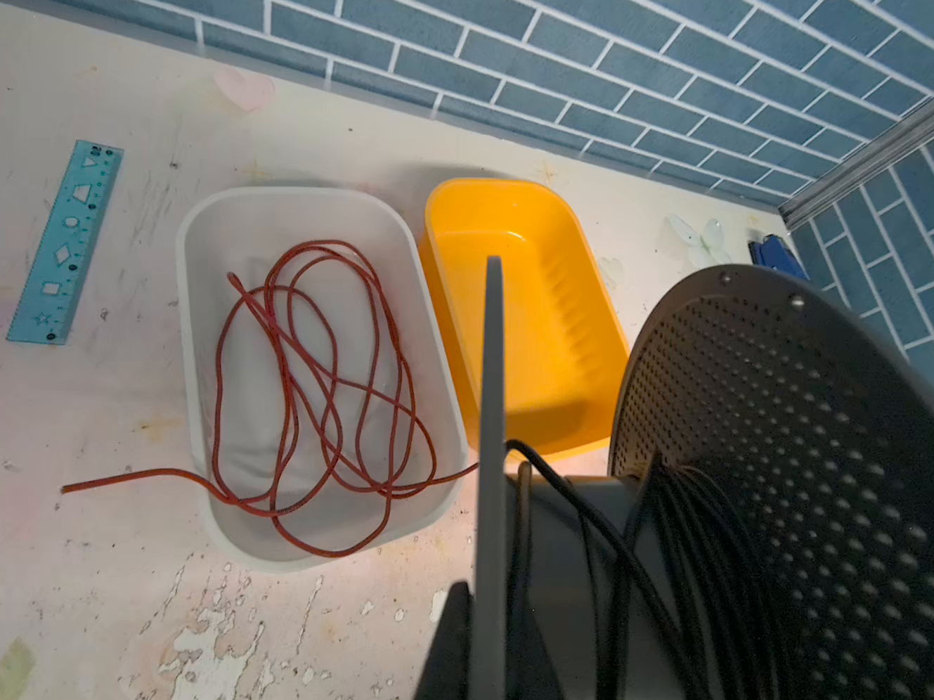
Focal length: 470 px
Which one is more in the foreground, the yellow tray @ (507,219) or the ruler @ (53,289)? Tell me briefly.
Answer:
The ruler.
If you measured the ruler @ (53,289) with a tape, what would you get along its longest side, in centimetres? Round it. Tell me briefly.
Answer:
16 centimetres.
